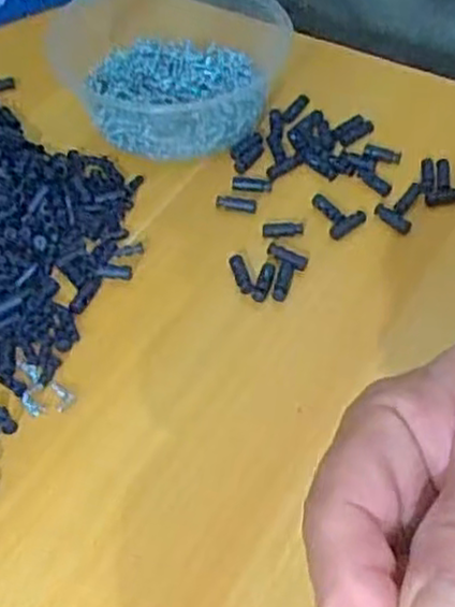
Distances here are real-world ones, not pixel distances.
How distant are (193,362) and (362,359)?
0.084 metres

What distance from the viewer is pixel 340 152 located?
0.488 m

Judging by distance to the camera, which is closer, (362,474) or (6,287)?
(362,474)

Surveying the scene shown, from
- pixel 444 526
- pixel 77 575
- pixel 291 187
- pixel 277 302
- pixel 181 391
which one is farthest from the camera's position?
pixel 291 187

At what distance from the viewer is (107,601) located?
31.4cm

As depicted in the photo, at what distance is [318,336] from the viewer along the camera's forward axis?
403 millimetres

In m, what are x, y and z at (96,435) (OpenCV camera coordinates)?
(-0.061, 0.062, 0.366)

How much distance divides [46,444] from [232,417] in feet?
0.284

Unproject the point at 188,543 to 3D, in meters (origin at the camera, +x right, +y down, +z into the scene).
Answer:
(-0.017, 0.101, 0.329)

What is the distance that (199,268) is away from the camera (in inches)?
17.24

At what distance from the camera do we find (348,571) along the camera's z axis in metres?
0.175

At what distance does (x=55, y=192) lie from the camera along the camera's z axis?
0.463 m

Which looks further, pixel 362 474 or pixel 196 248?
pixel 196 248

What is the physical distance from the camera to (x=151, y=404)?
0.377 m

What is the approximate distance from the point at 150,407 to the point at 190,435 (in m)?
0.025

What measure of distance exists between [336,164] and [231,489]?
222 millimetres

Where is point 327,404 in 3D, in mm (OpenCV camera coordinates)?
(48, 48, 374)

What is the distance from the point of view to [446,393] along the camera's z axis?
0.663 ft

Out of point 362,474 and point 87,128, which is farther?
point 87,128

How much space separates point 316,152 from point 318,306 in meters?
0.117

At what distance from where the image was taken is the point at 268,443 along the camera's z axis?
14.26 inches

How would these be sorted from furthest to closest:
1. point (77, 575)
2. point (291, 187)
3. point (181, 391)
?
point (291, 187) > point (181, 391) > point (77, 575)
